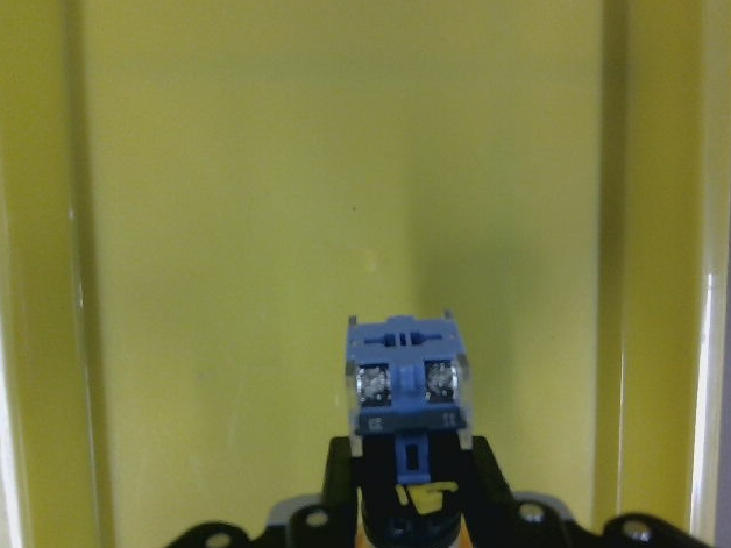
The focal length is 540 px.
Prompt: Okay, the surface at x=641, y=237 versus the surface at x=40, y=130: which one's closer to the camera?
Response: the surface at x=40, y=130

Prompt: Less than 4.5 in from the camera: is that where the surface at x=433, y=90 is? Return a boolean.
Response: false

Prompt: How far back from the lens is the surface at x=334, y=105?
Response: 8.1 in

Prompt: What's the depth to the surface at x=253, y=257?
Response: 8.1 in

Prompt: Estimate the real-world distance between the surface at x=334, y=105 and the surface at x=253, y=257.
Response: 2.6 in

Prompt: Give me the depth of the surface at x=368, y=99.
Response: 8.1 in

